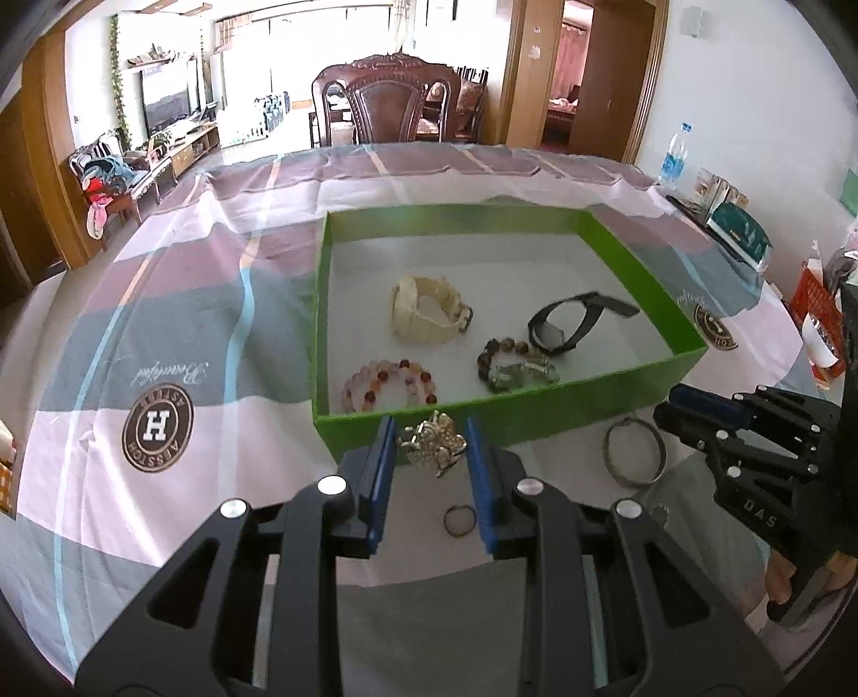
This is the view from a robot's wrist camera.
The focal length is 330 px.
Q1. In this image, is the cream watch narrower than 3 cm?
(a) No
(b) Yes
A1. a

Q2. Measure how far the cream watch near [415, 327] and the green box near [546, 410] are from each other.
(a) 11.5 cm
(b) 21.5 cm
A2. a

